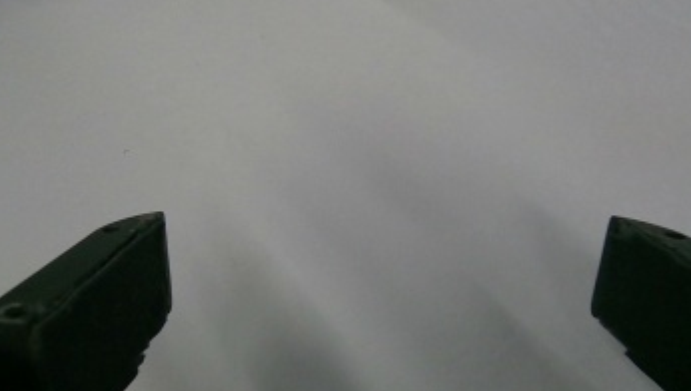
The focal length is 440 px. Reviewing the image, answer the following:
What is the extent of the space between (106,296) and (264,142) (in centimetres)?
9.4

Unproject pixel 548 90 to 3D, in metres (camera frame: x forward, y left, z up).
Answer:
(0.157, -0.073, 0.038)

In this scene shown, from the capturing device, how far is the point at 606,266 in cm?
8.5

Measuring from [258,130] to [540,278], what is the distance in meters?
0.104

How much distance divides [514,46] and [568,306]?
0.103m

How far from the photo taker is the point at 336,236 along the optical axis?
133 millimetres

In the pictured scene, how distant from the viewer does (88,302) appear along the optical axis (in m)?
0.062

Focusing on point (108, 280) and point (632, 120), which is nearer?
point (108, 280)

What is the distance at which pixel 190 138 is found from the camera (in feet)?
0.517

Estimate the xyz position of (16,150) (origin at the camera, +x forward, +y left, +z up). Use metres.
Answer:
(0.161, 0.125, 0.017)

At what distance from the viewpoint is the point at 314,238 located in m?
0.133

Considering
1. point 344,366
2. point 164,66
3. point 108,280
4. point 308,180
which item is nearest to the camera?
point 108,280

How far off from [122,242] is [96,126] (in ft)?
0.371

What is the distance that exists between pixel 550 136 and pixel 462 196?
39 mm

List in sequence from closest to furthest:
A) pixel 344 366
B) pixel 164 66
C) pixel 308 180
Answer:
pixel 344 366 → pixel 308 180 → pixel 164 66

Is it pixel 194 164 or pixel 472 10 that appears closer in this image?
pixel 194 164

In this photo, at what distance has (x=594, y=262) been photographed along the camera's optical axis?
12.3 cm

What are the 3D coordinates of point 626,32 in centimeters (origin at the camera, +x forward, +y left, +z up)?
(17.1, -11.0, 6.4)

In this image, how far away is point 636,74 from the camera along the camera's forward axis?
15.9cm

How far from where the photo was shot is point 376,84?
165 millimetres

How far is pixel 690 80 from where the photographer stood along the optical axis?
0.510ft

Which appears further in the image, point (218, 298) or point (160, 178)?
point (160, 178)

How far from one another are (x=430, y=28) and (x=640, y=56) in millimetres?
79
